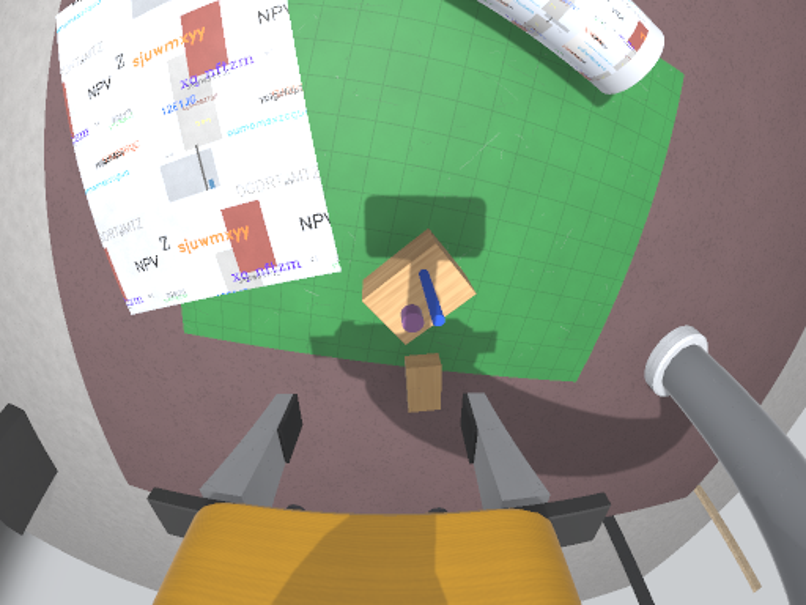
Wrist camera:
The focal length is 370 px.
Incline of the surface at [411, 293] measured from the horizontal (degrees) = 0
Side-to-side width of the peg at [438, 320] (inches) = 0.3
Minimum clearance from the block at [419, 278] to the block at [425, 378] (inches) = 1.4
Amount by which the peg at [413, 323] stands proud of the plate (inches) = 0.5
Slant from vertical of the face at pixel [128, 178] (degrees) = 90
